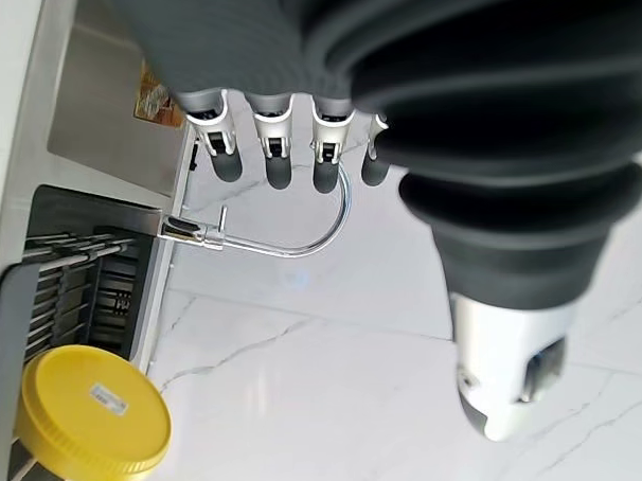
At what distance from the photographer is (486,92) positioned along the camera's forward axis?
48mm

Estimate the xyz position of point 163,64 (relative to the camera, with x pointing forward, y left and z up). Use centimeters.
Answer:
(7.8, 3.5, 4.0)

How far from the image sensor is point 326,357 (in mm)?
735

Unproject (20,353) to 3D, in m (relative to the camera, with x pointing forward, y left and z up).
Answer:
(0.216, 0.195, -0.074)

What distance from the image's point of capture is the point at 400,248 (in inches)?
29.92

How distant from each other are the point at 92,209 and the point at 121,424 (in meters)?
0.287

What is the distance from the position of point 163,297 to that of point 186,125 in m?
0.331

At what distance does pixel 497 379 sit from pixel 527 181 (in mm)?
46

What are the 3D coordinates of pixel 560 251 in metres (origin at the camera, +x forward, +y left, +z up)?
(0.054, -0.041, -0.002)

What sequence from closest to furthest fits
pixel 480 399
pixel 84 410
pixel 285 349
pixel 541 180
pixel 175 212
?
1. pixel 541 180
2. pixel 480 399
3. pixel 84 410
4. pixel 175 212
5. pixel 285 349

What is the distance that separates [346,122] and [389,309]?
67.8 cm

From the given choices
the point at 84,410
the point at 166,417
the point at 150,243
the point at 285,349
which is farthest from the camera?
the point at 285,349

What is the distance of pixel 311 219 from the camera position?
0.716 m

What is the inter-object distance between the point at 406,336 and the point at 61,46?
75.6cm

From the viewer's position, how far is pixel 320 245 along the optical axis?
639 millimetres

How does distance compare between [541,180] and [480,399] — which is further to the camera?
[480,399]

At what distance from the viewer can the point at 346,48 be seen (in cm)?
5.9

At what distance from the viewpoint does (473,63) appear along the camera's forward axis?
0.047m

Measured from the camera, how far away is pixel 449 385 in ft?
2.634

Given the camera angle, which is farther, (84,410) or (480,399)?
(84,410)

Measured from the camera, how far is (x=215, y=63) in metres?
0.075

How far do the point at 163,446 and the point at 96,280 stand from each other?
253 mm

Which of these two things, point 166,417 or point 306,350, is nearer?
point 166,417
